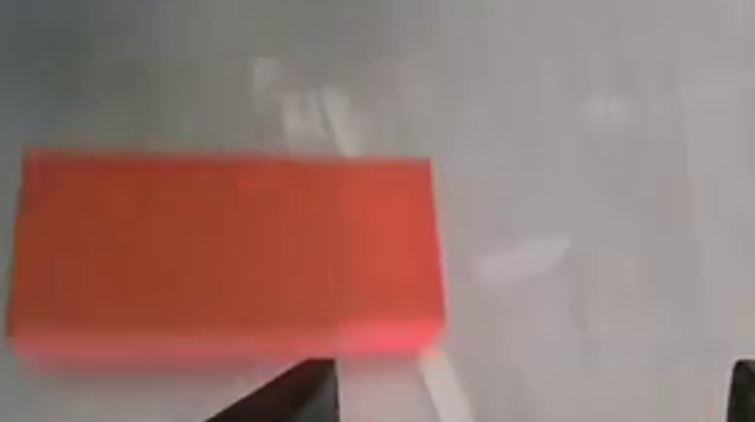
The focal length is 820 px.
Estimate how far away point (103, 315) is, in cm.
11.9
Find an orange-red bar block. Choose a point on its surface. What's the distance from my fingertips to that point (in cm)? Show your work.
Where the fingertips would meet: pixel (530, 401), depth ≈ 10.9 cm
Orange-red bar block: pixel (201, 258), depth ≈ 12.5 cm
Forward = object depth − fingertip depth = 12.5 − 10.9 = 1.6 cm
Right of the fingertips ≈ -4.9 cm
Down from the fingertips ≈ -1.9 cm
Straight-line distance = √(forward² + right² + down²) = √(1.6² + (-4.9)² + (-1.9)²) = 5.5 cm
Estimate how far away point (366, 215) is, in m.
0.134
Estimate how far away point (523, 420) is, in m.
0.140
